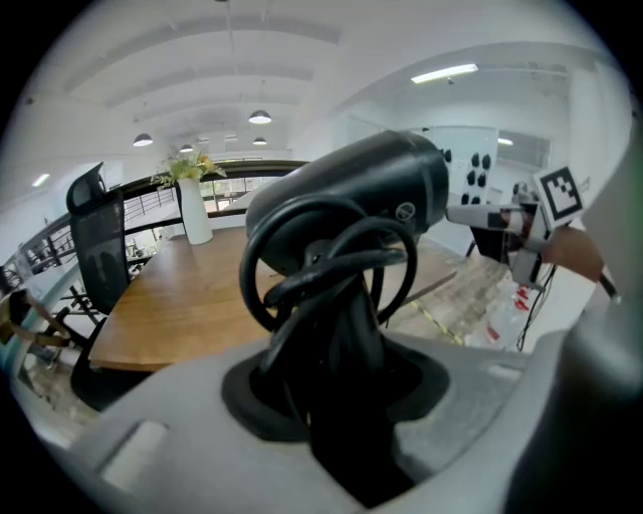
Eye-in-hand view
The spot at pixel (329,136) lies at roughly 289.8 cm from the camera.
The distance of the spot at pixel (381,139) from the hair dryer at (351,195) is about 5.4 cm.
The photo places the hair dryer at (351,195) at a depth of 9.8 cm.
